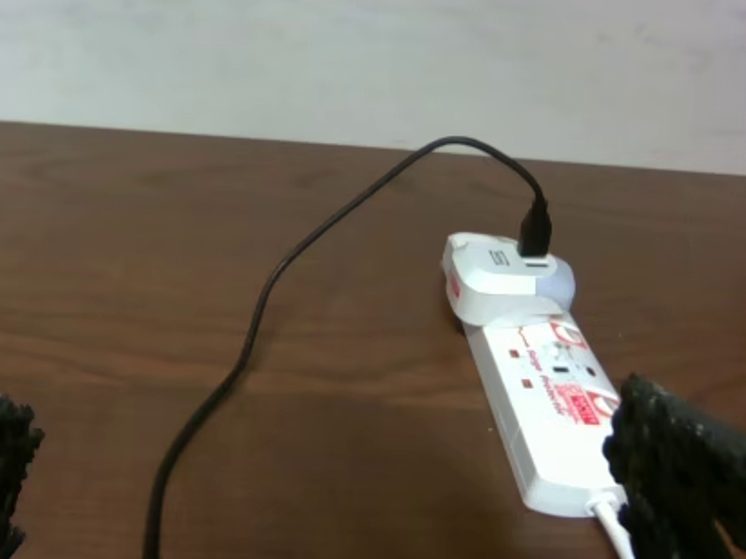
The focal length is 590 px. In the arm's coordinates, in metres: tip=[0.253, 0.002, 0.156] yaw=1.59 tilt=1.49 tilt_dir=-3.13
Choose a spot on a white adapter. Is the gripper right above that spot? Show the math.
White adapter: pixel (552, 396)
Going straight down, the gripper lands: below the picture
Gap right in the picture ≈ 0.130 m
Gap up in the picture ≈ 0.148 m
Picture right, in the arm's axes = (cos(yaw), sin(yaw)) = (cos(1.59), sin(1.59)) = (-0.019, 1.000)
Picture up, in the arm's axes = (-sin(yaw), cos(yaw)) = (-1.000, -0.019)
Move = gap right × picture right + gap up × picture up = 0.130 × (-0.019, 1.000) + 0.148 × (-1.000, -0.019) = (-0.150, 0.127) m
New position = tip + move = (0.253, 0.002) + (-0.150, 0.127) = (0.103, 0.129) m
Length of the move = √((-0.150)² + 0.127²) = 0.197 m
Lined up (within 0.02 m)? 0.197 ≥ 0.02, so no
